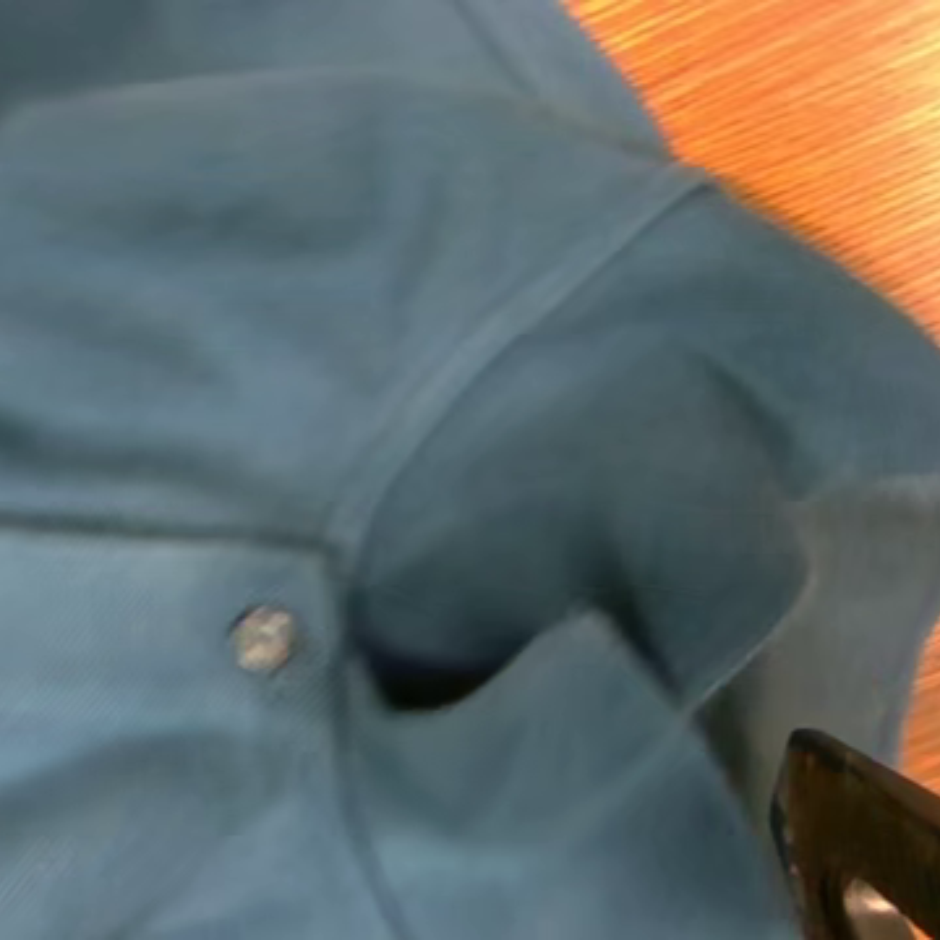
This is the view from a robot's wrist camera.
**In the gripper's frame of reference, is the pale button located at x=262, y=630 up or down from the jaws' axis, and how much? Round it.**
0.05m down

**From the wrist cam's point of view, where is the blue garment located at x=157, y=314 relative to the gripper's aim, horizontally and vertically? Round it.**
0.05m left, 0.02m up

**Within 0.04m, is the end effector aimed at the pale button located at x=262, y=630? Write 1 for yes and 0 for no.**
0

